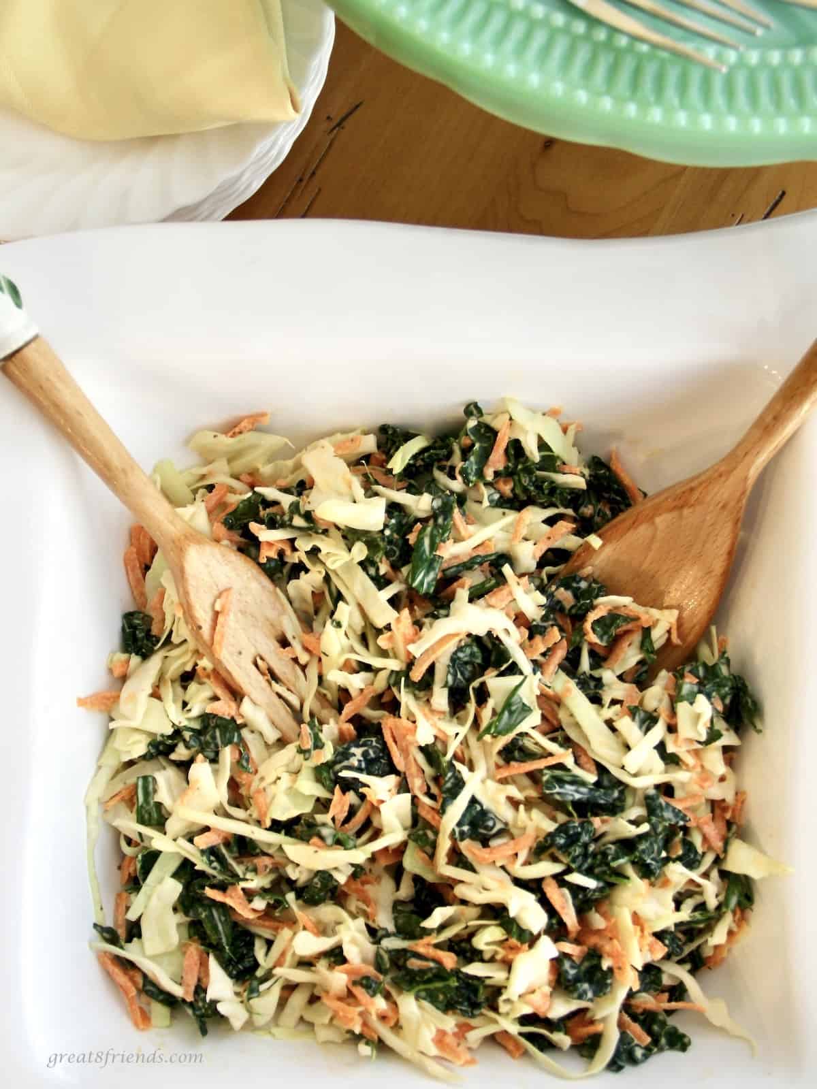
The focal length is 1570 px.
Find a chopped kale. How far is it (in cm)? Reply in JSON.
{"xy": [637, 1050], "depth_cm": 62.9}
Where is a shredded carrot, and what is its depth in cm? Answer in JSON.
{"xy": [125, 990], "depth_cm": 63.0}
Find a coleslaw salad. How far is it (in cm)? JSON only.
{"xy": [423, 762], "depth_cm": 64.8}
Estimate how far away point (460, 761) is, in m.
0.65
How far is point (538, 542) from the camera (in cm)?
68.7
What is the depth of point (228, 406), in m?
0.69
